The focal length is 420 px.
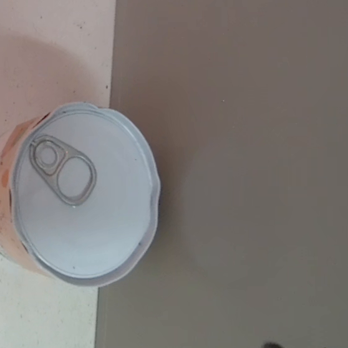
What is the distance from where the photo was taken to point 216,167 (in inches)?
7.85

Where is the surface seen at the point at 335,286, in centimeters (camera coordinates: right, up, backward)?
(4.8, -3.3, -16.0)

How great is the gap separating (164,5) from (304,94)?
0.100 metres

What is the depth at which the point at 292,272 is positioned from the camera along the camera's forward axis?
0.561 ft

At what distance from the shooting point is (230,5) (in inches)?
7.93

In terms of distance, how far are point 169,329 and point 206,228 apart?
0.162 feet

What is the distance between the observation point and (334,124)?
16.4 centimetres

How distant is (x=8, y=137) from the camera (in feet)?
0.666

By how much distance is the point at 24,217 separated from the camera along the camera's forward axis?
0.537ft

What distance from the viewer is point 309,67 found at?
172 millimetres

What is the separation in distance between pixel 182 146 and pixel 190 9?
0.216 ft

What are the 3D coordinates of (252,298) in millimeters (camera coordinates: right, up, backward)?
(27, -44, -182)

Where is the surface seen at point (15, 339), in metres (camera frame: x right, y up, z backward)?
(-0.084, -0.083, -0.217)

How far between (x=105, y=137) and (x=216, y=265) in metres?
0.070

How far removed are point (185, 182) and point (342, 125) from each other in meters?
0.073

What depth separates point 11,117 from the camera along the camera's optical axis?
0.722 ft

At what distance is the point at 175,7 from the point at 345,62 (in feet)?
0.322

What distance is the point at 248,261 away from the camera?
184 millimetres
